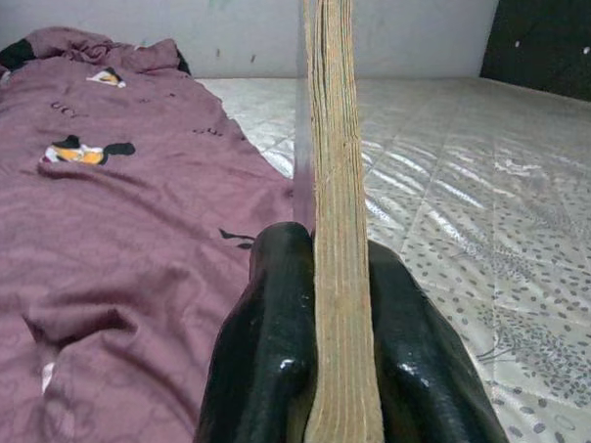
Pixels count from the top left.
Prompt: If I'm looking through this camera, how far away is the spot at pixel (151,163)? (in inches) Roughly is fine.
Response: around 22 inches

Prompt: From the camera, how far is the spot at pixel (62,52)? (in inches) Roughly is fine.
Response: around 42 inches

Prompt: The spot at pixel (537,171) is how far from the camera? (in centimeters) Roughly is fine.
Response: around 69 centimeters

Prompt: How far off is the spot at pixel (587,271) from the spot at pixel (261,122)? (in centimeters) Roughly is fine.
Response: around 65 centimeters

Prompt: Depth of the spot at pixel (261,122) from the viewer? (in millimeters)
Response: around 873 millimeters

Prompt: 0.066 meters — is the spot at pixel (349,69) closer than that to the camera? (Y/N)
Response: N

